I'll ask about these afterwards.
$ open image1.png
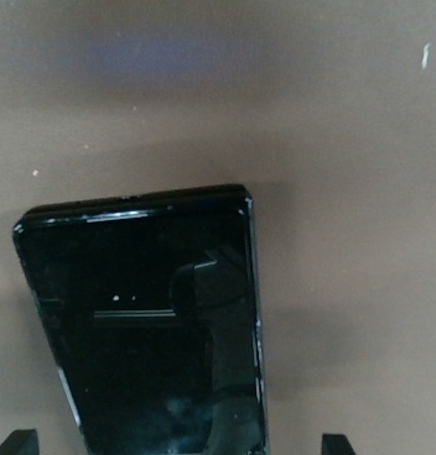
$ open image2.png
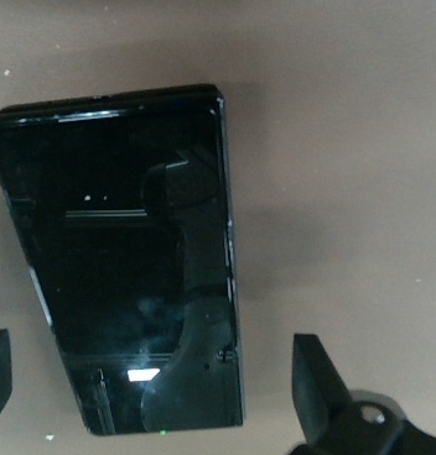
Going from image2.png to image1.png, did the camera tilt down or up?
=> Up.
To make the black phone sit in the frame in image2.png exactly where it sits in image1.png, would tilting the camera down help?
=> No.
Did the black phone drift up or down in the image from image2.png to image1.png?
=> Down.
